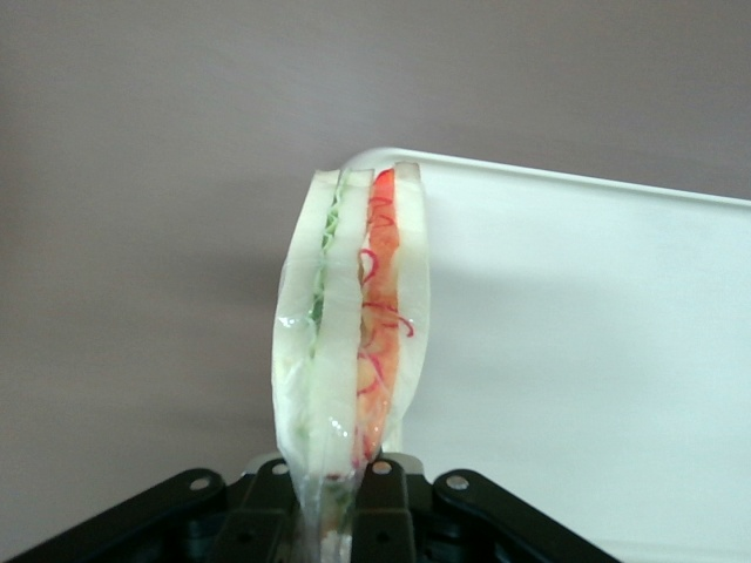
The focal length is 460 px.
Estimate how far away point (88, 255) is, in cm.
26.4
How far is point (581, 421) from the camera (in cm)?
30.3
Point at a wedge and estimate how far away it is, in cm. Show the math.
Position in the image: (351, 340)
Edge pixels: (273, 359), (423, 364)
Span in pixels = √((423 − 273)² + (364 − 359)²) = 150 px
Actual span ≈ 4.3 cm
Distance from the camera = focal length × actual span / span in pixels = 460 × 4.3 / 150 = 13.2 cm
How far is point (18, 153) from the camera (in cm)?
25.1
